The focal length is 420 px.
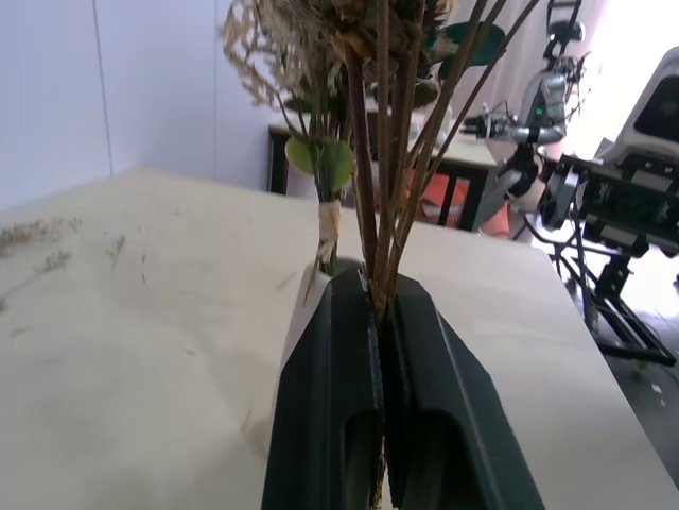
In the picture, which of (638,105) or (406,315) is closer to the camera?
(406,315)

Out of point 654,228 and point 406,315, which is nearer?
point 406,315

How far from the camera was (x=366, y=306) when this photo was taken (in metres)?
0.073

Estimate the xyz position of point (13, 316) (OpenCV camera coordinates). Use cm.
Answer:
(-30.7, 5.5, 38.7)

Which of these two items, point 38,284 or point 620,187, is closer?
point 620,187

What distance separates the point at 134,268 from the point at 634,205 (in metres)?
0.484

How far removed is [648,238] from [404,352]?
0.220 meters

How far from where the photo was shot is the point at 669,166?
0.214 metres

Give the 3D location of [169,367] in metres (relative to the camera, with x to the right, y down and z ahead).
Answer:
(-0.146, 0.093, 0.354)

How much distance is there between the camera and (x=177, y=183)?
2.555 feet

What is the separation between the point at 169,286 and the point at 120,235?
0.154m

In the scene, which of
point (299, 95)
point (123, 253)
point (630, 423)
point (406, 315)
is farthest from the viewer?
point (123, 253)

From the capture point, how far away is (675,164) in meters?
0.213

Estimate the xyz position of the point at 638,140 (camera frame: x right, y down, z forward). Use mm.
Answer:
(158, -62, 219)

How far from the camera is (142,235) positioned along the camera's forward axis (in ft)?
1.857

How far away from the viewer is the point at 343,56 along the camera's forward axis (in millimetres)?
92

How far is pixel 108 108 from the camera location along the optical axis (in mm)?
728

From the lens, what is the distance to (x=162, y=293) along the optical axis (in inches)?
17.73

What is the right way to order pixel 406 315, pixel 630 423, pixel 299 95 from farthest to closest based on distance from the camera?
1. pixel 630 423
2. pixel 299 95
3. pixel 406 315

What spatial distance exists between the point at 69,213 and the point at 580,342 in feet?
2.293

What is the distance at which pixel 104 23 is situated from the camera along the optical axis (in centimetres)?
68.3

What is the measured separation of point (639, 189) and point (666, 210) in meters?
0.017

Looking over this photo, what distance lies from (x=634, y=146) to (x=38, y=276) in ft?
1.786
